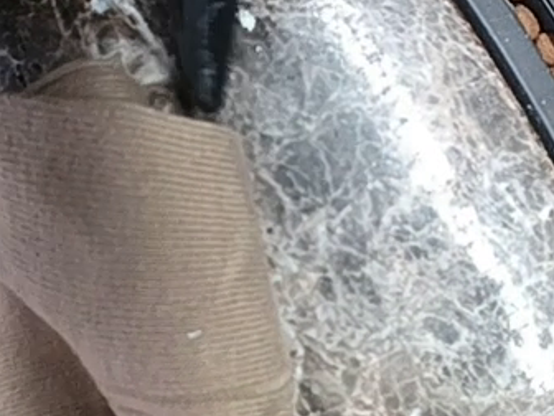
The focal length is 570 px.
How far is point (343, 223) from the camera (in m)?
0.11
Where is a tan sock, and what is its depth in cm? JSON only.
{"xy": [104, 203], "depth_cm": 8.0}
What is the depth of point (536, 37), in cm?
11.3
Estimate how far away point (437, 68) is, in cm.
11.0
